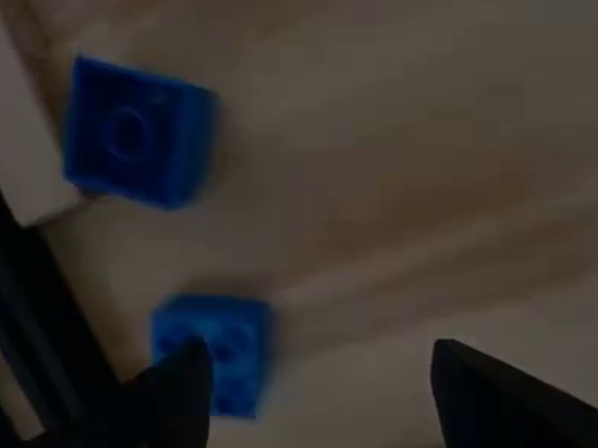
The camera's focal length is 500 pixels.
- What distance separates the plastic brick @ (143, 115) from the camera in mm? Return JSON.
- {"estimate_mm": 126}
- How wide should I open the fingers to get around the plastic brick @ (143, 115) in mm? Return JSON.
- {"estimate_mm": 37}
